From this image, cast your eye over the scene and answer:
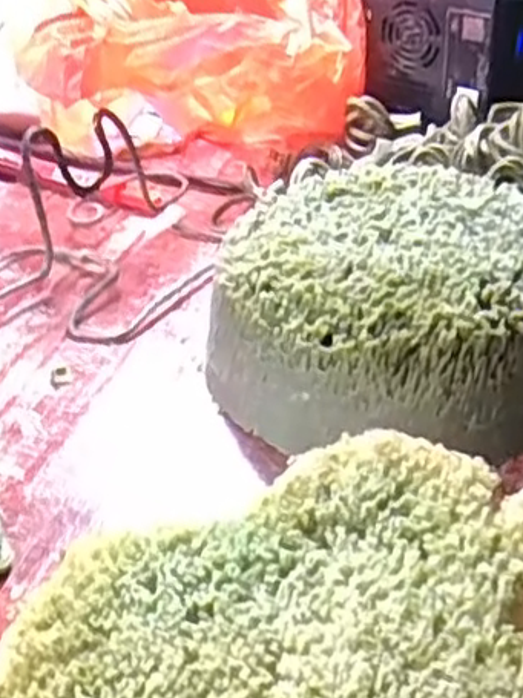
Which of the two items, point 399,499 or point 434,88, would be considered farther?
point 434,88

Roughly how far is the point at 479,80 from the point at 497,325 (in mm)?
195

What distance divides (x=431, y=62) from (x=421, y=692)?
0.318 metres

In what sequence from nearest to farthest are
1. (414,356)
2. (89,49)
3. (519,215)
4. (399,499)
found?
(399,499) < (414,356) < (519,215) < (89,49)

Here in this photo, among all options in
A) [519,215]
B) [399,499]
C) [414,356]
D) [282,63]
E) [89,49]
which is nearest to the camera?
[399,499]

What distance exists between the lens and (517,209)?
0.914ft

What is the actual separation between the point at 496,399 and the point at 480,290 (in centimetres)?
2.9

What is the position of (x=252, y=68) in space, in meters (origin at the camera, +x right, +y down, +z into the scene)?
(-0.004, -0.113, 0.370)

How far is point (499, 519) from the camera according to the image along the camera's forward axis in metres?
0.185

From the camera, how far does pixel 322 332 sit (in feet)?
0.794

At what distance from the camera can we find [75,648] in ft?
0.534

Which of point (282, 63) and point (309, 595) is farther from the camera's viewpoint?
point (282, 63)

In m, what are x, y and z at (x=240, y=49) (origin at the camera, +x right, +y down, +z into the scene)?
(-0.008, -0.117, 0.361)

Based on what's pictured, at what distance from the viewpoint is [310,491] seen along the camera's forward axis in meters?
0.189

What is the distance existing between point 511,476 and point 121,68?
191mm

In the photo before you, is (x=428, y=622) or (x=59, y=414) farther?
(x=59, y=414)

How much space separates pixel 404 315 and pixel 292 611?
0.315 ft

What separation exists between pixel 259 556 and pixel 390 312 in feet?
0.280

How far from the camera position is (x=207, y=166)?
426 mm

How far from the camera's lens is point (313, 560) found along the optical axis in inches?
6.97

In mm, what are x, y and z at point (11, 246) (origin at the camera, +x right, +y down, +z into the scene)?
(-100, -41, 365)

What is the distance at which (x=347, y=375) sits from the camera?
0.240 meters

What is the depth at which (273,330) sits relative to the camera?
249mm
